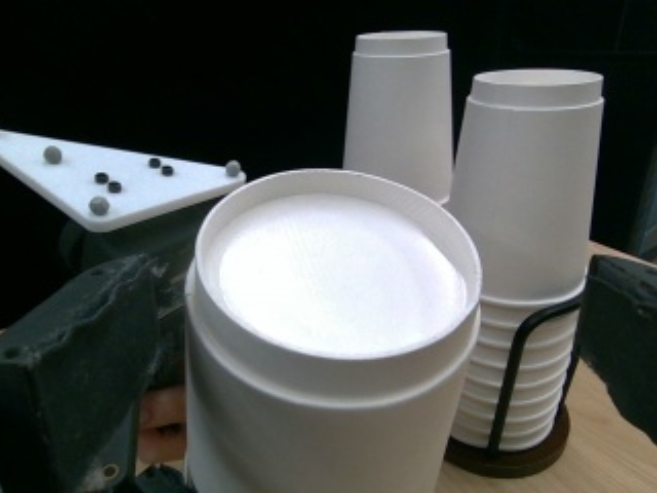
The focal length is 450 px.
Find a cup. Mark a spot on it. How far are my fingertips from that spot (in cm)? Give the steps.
Where the fingertips would meet: at (364, 272), depth ≈ 11.2 cm
Cup: at (399, 118), depth ≈ 28.5 cm
Forward = object depth − fingertip depth = 28.5 − 11.2 = 17.3 cm
Right of the fingertips ≈ 3.6 cm
Down from the fingertips ≈ -8.8 cm
Straight-line distance = √(forward² + right² + down²) = √(17.3² + 3.6² + (-8.8)²) = 19.7 cm
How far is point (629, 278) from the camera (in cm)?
7.9
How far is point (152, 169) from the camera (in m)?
0.179
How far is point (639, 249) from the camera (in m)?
1.559
